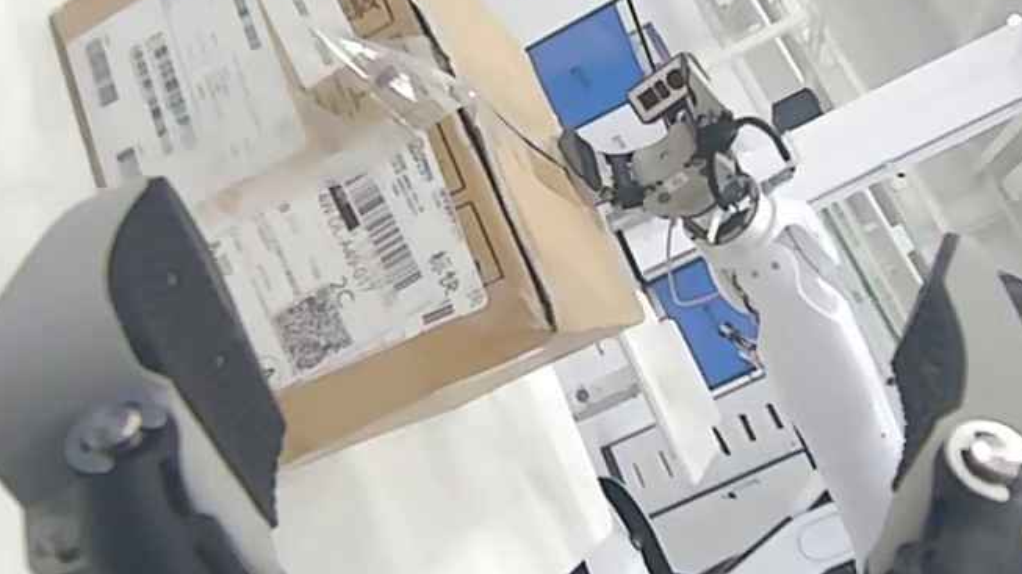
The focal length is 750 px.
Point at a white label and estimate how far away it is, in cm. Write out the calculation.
Pixel: (345, 271)
Endpoints: (318, 191), (383, 347)
Size in the image = √((383 - 318)² + (347 - 191)²) = 169 px
Real size ≈ 6.8 cm
Distance from the camera = focal length × real size / size in the image = 750 × 6.8 / 169 = 30.2 cm
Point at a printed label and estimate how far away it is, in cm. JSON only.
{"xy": [185, 94], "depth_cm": 32.0}
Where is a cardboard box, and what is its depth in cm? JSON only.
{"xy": [407, 283], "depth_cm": 28.7}
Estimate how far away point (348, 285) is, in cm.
29.2
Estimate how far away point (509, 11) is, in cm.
418.3
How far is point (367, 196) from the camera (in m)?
0.295
